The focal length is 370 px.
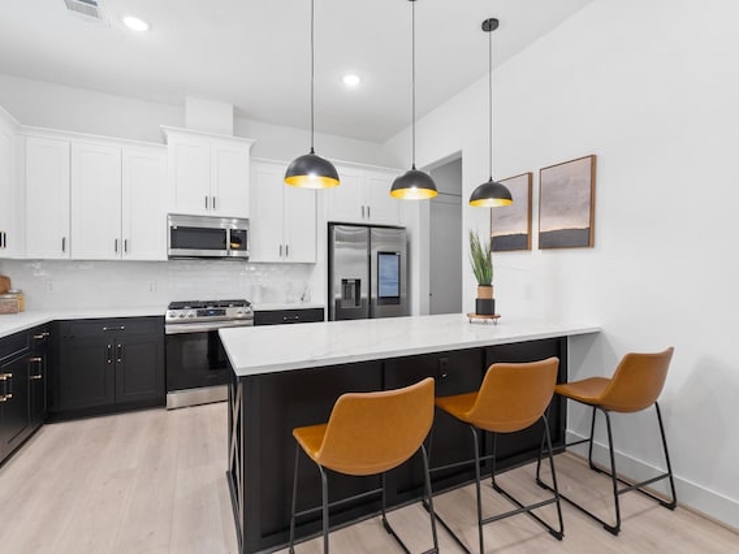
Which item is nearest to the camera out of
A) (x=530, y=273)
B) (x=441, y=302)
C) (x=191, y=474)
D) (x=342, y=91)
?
(x=191, y=474)

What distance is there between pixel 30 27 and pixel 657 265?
480cm

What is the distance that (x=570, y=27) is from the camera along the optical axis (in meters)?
2.77

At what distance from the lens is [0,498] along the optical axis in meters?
2.21

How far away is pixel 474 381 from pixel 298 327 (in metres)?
1.19

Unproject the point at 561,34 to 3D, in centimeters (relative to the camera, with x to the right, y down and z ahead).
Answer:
(147, -186, 284)

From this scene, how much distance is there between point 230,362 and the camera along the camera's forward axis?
1733 mm

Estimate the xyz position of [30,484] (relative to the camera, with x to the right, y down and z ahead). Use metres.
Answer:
(-2.10, 1.29, 2.36)

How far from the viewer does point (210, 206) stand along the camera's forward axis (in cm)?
401

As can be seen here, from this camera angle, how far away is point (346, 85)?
376cm

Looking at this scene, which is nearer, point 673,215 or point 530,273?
point 673,215

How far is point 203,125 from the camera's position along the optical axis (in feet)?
13.5

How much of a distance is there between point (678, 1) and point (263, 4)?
2.61 m

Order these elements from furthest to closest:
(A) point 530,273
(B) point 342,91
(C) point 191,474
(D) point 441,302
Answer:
(D) point 441,302 → (B) point 342,91 → (A) point 530,273 → (C) point 191,474

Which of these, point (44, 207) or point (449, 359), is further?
point (44, 207)

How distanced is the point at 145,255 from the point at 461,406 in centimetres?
348

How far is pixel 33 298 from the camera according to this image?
374cm

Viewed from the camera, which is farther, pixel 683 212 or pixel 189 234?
pixel 189 234

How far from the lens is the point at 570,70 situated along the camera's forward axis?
2777 mm

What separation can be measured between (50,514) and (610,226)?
12.4 feet

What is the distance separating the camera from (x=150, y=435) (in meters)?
3.08

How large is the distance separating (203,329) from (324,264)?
1.54 meters

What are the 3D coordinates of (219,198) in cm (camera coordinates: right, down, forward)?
(-161, -85, 405)
